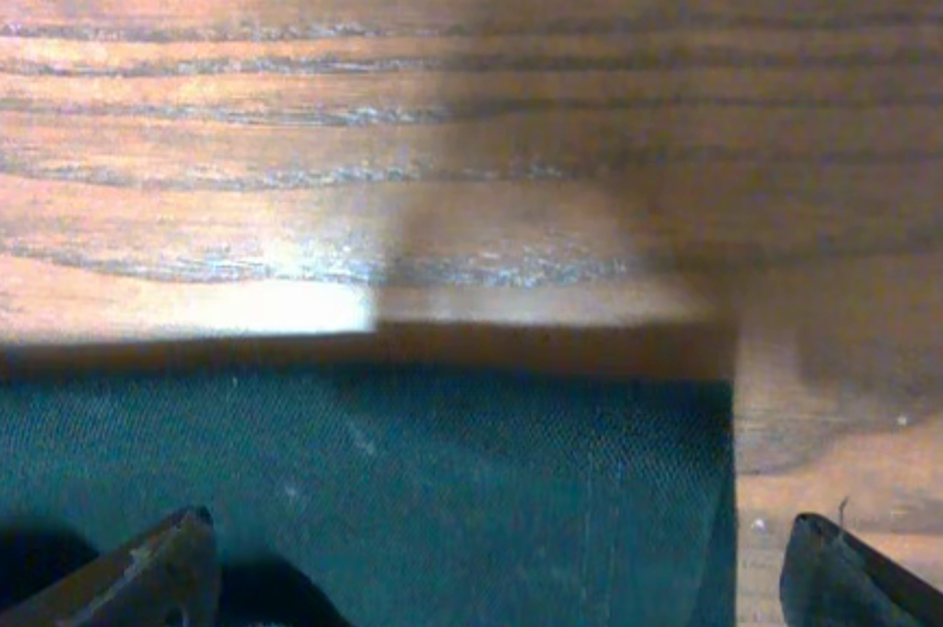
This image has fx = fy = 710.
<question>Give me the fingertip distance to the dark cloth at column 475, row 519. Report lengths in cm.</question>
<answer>3.5</answer>
